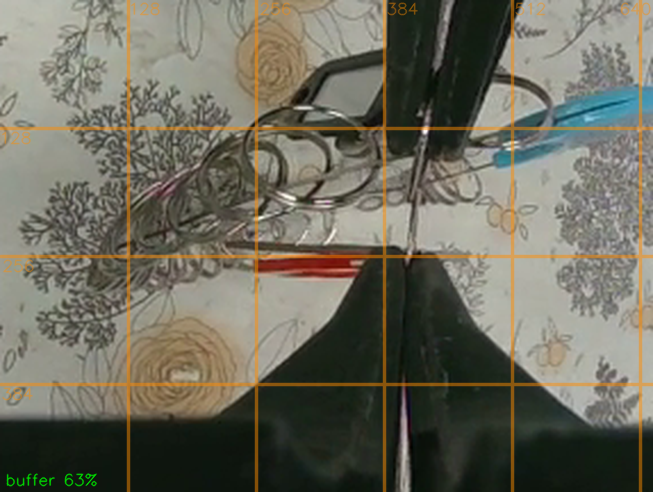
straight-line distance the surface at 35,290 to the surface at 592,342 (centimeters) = 23.1
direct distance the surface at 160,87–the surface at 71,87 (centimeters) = 2.7
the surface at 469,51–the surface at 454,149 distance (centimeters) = 1.7
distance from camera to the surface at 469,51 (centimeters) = 12.6
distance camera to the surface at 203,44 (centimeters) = 28.2
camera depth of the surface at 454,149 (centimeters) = 13.6
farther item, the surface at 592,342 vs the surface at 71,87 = surface at 592,342
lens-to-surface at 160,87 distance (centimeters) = 27.5
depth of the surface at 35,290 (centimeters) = 25.9
